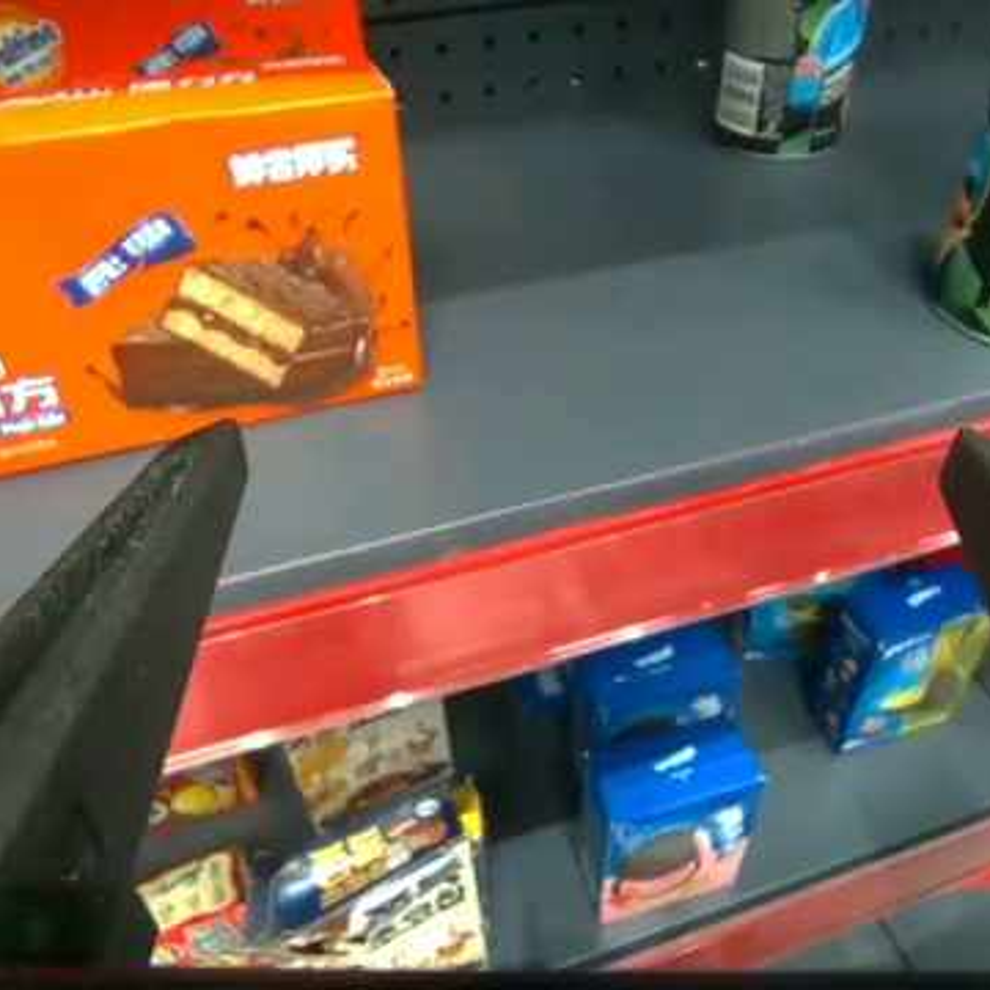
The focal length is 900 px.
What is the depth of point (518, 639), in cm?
26.9
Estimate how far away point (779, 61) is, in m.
0.412
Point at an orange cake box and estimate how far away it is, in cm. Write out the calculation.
Pixel: (56, 276)
Opposite edges: (22, 100), (72, 460)
Size in the image = √((72 - 22)² + (460 - 100)²) = 363 px
Actual size ≈ 10.3 cm
Distance = focal length · actual size / size in the image = 900 · 10.3 / 363 = 25.5 cm
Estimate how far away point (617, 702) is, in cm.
55.4
